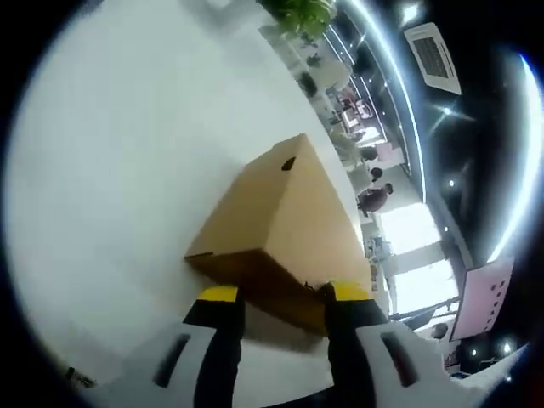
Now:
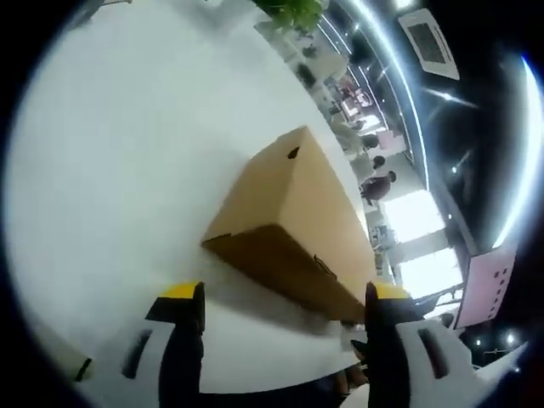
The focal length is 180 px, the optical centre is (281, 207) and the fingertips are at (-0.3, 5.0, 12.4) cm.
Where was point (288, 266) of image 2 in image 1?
[277, 288]
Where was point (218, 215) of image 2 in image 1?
[202, 230]
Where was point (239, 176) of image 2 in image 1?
[229, 186]
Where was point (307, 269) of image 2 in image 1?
[296, 293]
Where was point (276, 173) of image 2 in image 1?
[268, 186]
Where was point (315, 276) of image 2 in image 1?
[305, 299]
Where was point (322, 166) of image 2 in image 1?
[319, 176]
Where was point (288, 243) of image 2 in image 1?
[275, 268]
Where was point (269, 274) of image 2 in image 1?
[256, 295]
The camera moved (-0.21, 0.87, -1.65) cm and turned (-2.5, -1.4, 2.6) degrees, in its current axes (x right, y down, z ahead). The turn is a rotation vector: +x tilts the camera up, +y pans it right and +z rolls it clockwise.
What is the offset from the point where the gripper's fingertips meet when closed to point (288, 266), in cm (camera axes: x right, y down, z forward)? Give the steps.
Match in image 1: (277, 288)
Lens distortion: too large to triangulate
Estimated depth ≈ 13.9 cm
Right of the camera ≈ 0.5 cm
Down from the camera ≈ 4.8 cm
Offset = (right, down, depth) - fingertips = (0.5, 4.8, 13.9) - (-0.3, 5.0, 12.4) = (0.8, -0.2, 1.5) cm
Between the fingers? maybe
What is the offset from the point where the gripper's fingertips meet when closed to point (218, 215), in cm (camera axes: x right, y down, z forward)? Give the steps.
Match in image 1: (202, 230)
Lens distortion: too large to triangulate
Estimated depth ≈ 16.8 cm
Right of the camera ≈ -6.2 cm
Down from the camera ≈ 0.8 cm
Offset = (right, down, depth) - fingertips = (-6.2, 0.8, 16.8) - (-0.3, 5.0, 12.4) = (-5.9, -4.2, 4.4) cm
Between the fingers? no
